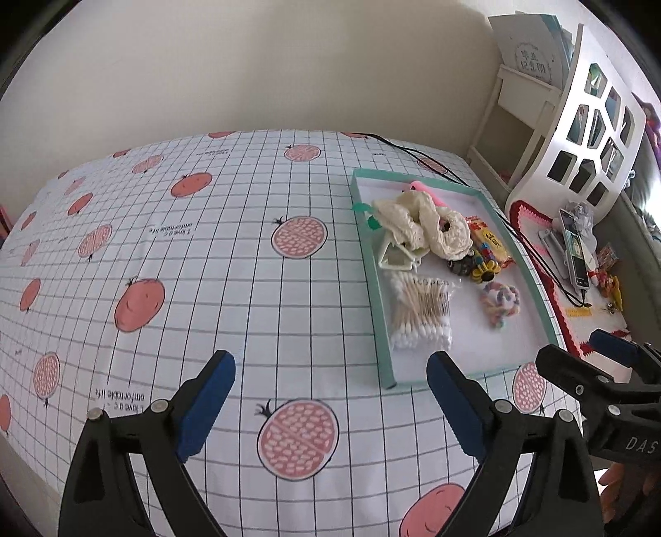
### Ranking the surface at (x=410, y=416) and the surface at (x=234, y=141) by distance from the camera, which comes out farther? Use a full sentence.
Seen from the camera, of the surface at (x=410, y=416) and the surface at (x=234, y=141) the further one is the surface at (x=234, y=141).

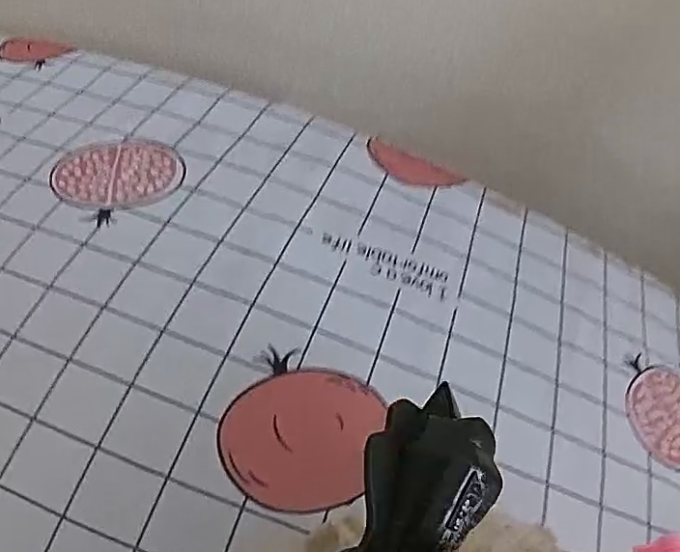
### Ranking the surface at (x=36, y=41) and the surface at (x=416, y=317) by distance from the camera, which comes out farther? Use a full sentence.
Seen from the camera, of the surface at (x=36, y=41) and the surface at (x=416, y=317) the further one is the surface at (x=36, y=41).

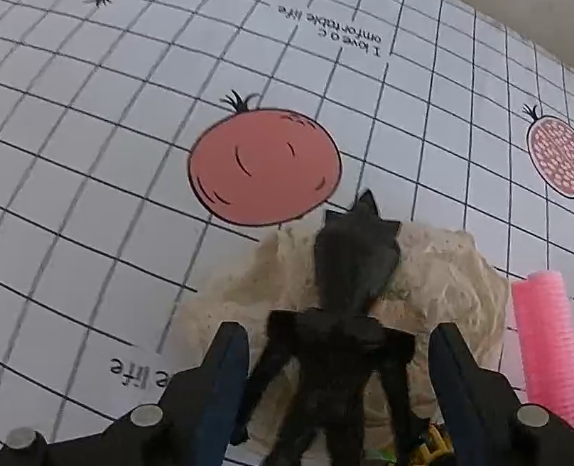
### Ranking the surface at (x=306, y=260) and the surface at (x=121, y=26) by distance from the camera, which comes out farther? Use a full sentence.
Seen from the camera, of the surface at (x=306, y=260) and the surface at (x=121, y=26) the further one is the surface at (x=121, y=26).

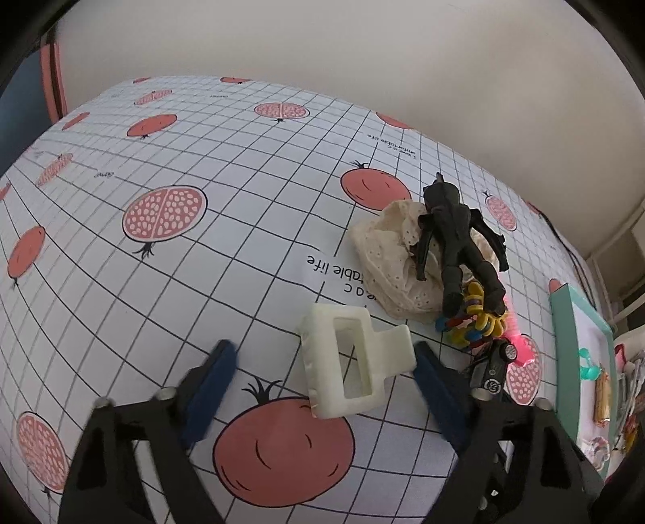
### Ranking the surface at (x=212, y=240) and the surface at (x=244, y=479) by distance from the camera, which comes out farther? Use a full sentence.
Seen from the camera, of the surface at (x=212, y=240) and the surface at (x=244, y=479) the further one is the surface at (x=212, y=240).

